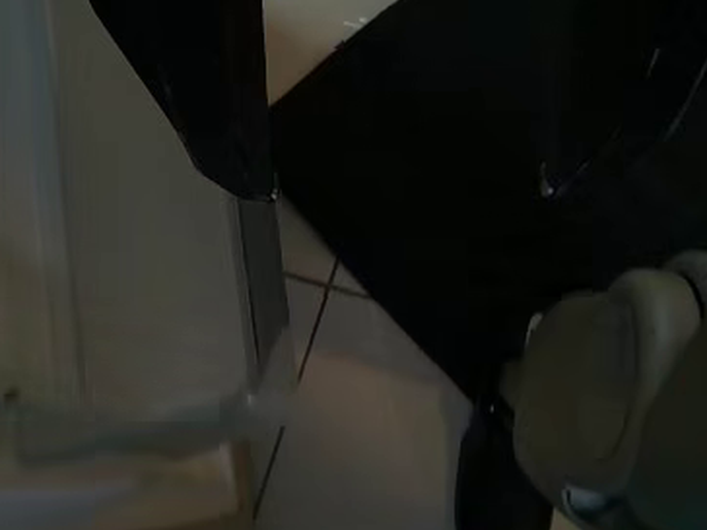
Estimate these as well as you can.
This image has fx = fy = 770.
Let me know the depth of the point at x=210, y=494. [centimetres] approx. 49.4cm
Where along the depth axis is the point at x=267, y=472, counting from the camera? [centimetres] approx. 59.8cm
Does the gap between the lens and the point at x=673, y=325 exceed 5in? yep
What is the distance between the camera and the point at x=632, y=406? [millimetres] approx. 267mm
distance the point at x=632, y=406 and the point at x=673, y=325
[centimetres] approx. 3.2cm
